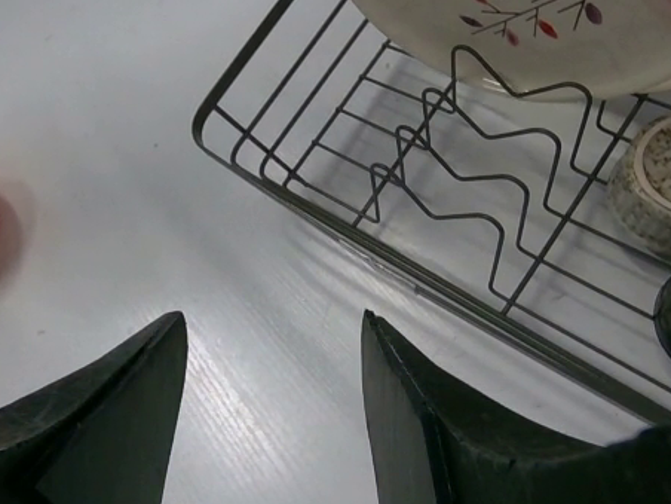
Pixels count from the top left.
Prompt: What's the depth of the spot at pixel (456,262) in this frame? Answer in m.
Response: 0.383

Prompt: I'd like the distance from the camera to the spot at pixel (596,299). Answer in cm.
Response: 35.4

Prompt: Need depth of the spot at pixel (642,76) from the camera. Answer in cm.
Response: 29.3

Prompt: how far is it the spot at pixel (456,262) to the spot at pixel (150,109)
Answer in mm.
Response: 297

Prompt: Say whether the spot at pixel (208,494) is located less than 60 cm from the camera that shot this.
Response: Yes

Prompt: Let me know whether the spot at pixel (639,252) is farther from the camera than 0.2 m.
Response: Yes

